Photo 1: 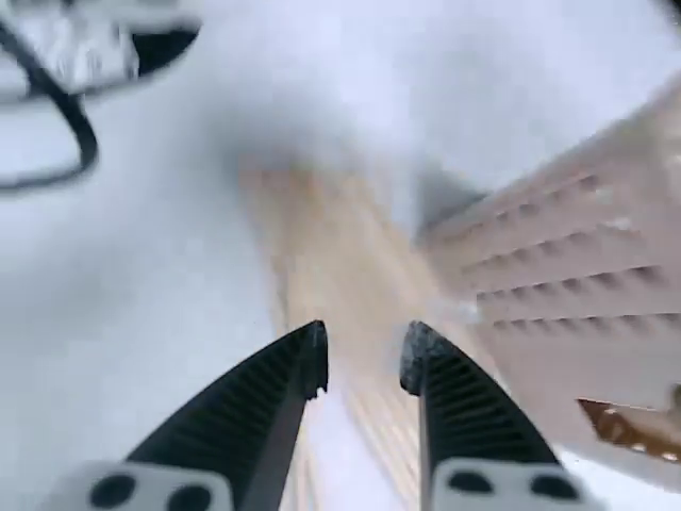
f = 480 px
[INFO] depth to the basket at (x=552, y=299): 0.19 meters
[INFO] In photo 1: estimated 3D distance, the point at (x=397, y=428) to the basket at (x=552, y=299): 0.10 meters
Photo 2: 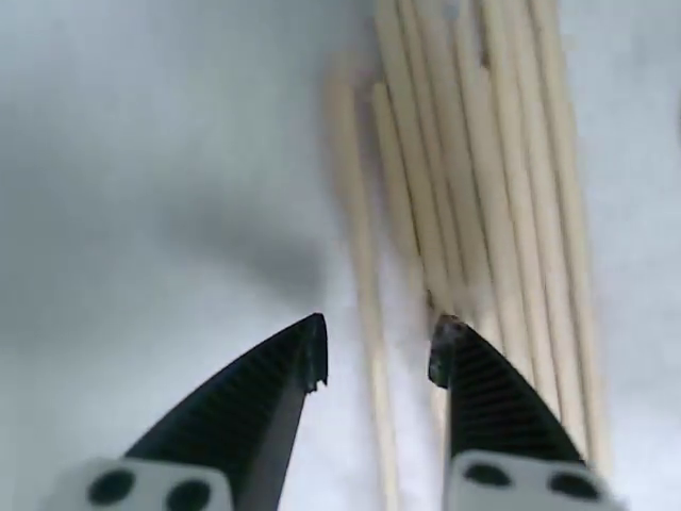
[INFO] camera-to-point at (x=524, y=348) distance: 0.14 meters
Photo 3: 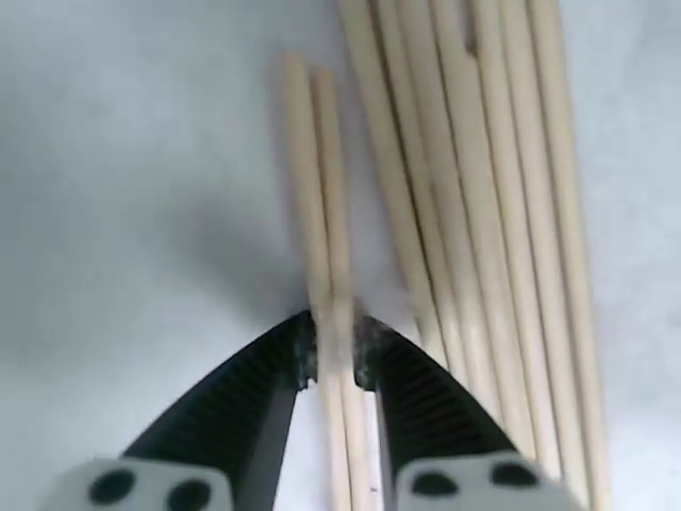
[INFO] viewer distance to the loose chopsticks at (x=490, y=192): 0.12 meters
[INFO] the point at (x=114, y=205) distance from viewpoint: 0.12 meters
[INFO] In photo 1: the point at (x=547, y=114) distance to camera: 0.31 meters
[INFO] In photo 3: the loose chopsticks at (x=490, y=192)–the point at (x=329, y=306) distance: 0.05 meters
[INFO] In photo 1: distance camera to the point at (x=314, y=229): 0.25 meters
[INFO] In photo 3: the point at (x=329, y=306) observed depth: 0.12 meters
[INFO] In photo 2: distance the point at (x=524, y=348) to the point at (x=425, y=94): 0.08 meters
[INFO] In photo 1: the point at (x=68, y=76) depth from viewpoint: 0.23 meters
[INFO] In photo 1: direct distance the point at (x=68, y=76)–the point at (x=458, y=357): 0.23 meters
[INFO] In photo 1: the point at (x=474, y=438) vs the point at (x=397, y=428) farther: The point at (x=397, y=428)
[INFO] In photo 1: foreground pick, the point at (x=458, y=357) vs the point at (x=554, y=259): The point at (x=458, y=357)
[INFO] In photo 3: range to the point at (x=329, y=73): 0.11 meters
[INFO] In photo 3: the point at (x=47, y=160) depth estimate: 0.12 meters
